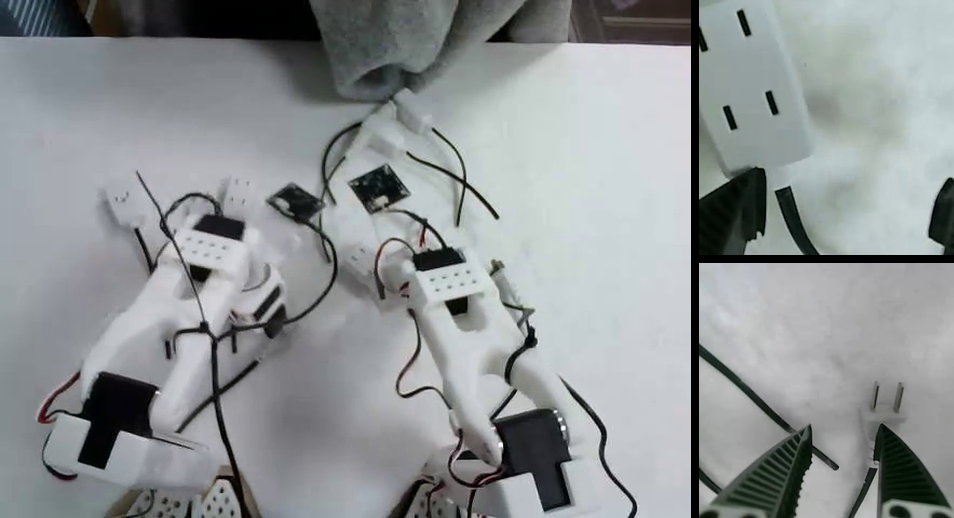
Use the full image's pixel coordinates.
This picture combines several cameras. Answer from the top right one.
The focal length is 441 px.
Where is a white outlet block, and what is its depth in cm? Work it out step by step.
Location: (742, 81)
Endpoints: (714, 4), (771, 165)
Size in pixels = √((771 − 714)² + (165 − 4)²) = 171 px
Actual size ≈ 4.5 cm
Distance = focal length × actual size / size in pixels = 441 × 4.5 / 171 = 11.6 cm
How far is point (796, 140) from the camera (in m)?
0.118
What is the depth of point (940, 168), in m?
0.143
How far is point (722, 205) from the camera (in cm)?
11.0
